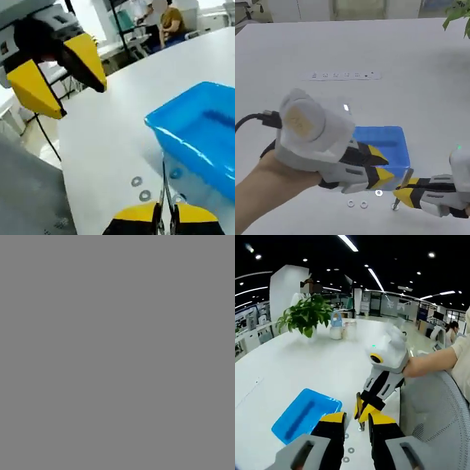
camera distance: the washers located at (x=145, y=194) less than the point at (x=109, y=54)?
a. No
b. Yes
b
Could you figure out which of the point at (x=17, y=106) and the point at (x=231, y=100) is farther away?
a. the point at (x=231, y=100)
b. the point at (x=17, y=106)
b
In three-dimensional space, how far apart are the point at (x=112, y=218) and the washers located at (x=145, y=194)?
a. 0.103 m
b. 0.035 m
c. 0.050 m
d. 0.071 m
c
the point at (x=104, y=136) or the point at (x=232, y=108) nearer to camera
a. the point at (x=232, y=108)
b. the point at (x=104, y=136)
a
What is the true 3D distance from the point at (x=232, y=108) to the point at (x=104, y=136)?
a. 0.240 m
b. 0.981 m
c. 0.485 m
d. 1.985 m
a
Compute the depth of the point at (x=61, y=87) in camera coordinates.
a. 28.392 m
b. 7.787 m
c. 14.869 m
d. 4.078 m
d
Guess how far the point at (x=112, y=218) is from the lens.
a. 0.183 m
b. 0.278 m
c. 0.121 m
a
